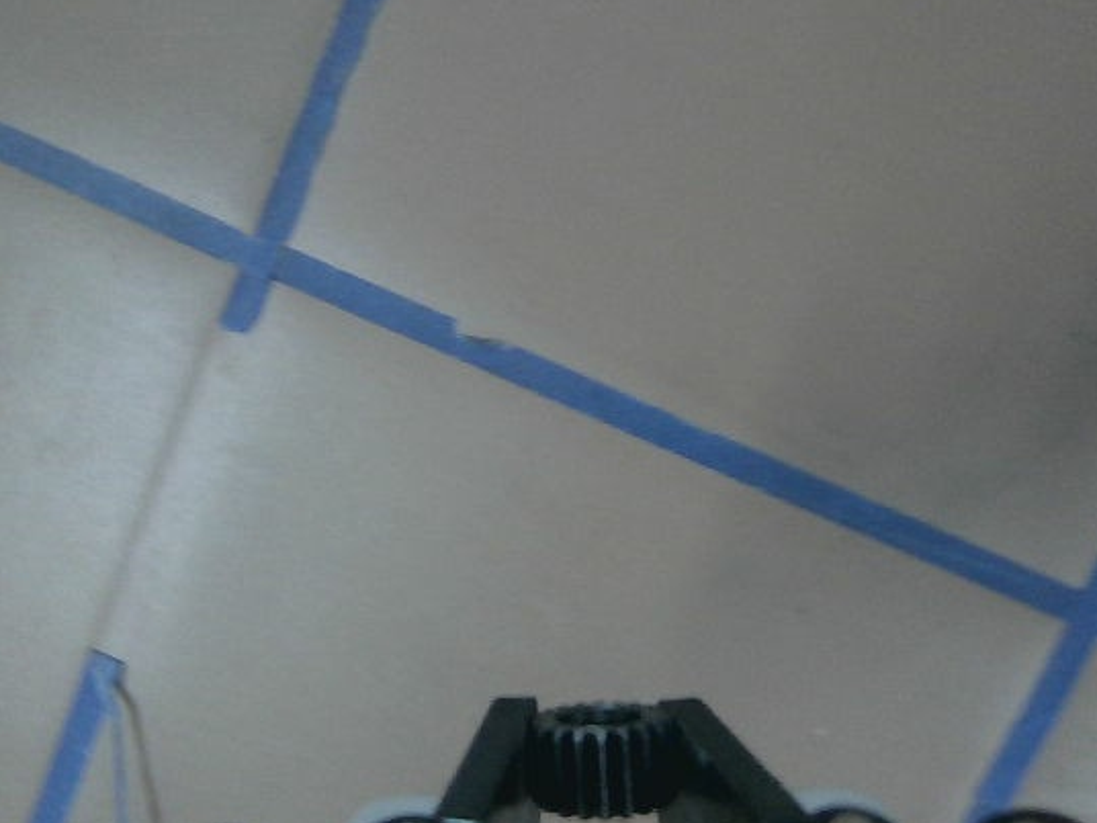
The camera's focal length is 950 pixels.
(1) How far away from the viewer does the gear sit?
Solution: roughly 5.3 inches
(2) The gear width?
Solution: roughly 0.9 inches
